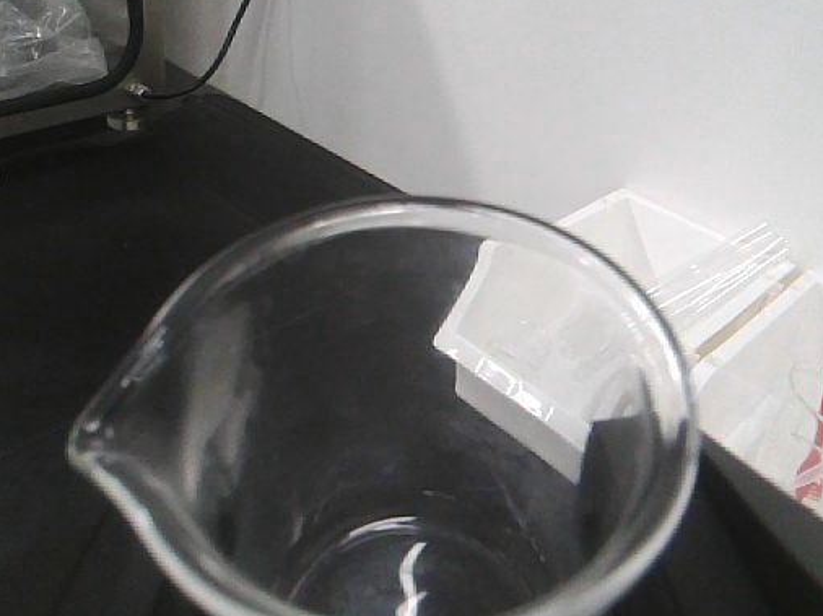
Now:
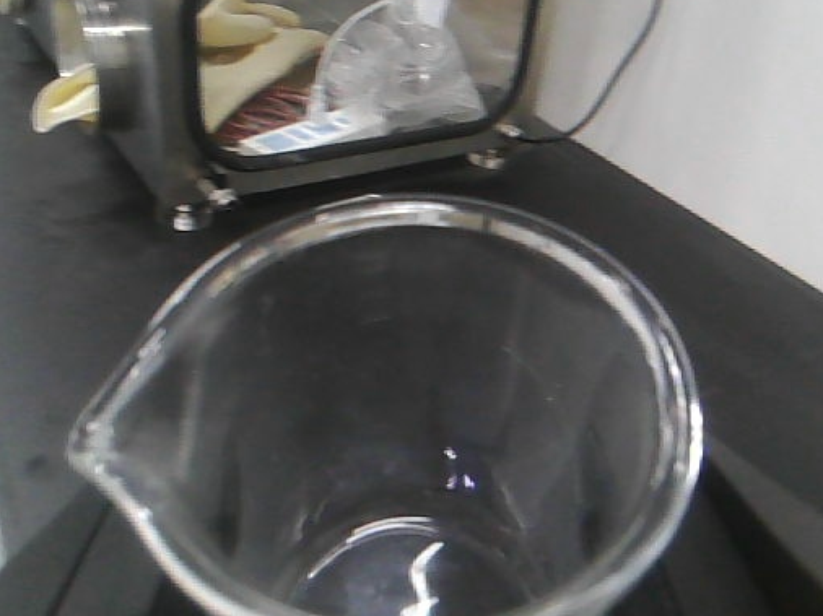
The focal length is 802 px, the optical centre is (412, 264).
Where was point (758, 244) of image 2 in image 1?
[380, 172]
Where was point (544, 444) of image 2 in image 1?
out of view
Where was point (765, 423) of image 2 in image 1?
hidden
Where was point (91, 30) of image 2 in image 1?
out of view
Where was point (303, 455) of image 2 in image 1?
moved
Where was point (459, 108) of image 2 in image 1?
[82, 70]
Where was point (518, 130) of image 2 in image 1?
[143, 87]
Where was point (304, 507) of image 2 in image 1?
moved
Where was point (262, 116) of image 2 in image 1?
out of view
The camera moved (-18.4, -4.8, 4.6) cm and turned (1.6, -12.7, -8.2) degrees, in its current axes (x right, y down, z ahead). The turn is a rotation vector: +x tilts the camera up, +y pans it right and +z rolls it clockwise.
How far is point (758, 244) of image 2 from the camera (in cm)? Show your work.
Same point in image 1: (380, 172)
Lens distortion: small
Corrected for the turn = (380, 172) rotated by (-1.6, 12.7, 8.2) degrees = (571, 202)
Parallax in x = 571 - 758 = -187 px
Pixels from centre = 571 - 412 = 159 px
Depth = (focal length * move right - pixels from centre * move ahead) / parallax = (802 * (-18.4) - 159 * 4.6) / (-187) = (-14756.8 - 731.4) / (-187) = -15488.2 / (-187) = 82.8 cm
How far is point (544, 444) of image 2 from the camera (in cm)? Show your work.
Same point in image 1: out of view, so can't triangulate
Depth: about 12.5 cm
